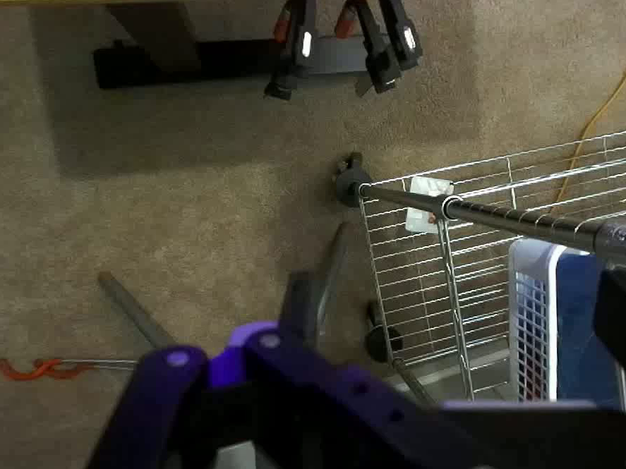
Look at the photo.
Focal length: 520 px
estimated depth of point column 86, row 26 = 117.1 cm
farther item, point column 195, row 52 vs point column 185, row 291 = point column 185, row 291
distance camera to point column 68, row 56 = 117.2 cm
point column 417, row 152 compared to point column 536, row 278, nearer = point column 536, row 278
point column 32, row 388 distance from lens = 123.1 cm
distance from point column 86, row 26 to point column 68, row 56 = 7.6 cm
